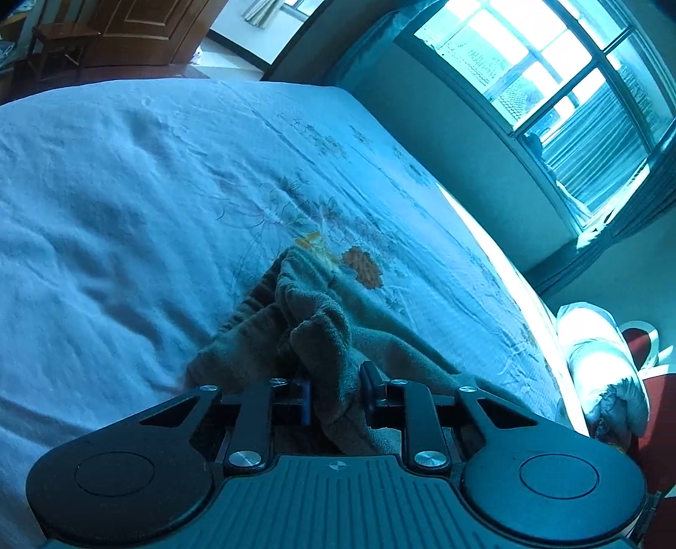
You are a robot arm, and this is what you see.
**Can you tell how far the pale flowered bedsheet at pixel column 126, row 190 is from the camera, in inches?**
around 7.9in

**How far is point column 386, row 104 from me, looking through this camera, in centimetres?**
around 141.9cm

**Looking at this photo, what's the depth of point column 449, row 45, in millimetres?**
around 1382mm

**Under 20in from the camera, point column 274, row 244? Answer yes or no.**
yes

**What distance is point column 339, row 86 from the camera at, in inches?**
around 51.4in

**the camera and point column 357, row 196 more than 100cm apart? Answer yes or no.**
no

